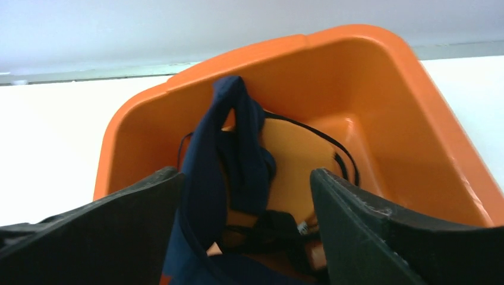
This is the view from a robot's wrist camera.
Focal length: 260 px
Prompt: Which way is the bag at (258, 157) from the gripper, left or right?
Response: Hmm, right.

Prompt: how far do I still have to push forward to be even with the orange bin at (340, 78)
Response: Looks like 12.6 centimetres.

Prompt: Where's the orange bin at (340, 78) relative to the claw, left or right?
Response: Going by the photo, right.

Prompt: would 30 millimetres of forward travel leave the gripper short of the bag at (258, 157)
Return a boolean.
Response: true

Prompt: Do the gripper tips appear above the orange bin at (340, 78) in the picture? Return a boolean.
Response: False.

